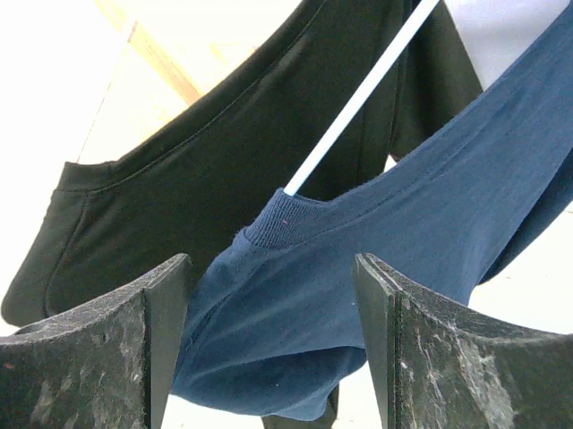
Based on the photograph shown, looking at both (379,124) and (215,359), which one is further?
(379,124)

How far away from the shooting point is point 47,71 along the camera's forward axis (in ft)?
2.027

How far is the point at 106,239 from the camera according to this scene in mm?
198

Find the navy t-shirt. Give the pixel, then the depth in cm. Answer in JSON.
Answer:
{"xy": [402, 241], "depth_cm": 20.0}

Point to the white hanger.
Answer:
(358, 97)

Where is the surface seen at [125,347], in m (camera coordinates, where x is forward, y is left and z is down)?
(0.086, 0.040, 0.032)

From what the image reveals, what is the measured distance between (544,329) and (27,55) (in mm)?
890

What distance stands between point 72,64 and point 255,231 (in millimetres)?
708

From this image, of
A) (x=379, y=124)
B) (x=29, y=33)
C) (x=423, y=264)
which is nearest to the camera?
(x=423, y=264)

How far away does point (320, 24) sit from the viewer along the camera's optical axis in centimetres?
25.6

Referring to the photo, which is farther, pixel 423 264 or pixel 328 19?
pixel 328 19

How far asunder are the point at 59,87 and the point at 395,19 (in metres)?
0.611

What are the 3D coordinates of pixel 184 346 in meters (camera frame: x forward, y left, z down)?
(0.154, 0.045, 0.057)

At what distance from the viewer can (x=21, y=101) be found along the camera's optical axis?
59.7cm

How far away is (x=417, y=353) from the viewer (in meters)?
0.079

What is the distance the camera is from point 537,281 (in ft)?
1.571

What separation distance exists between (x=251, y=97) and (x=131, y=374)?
18.4 cm

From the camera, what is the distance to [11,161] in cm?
60.6

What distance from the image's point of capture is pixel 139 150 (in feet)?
0.651
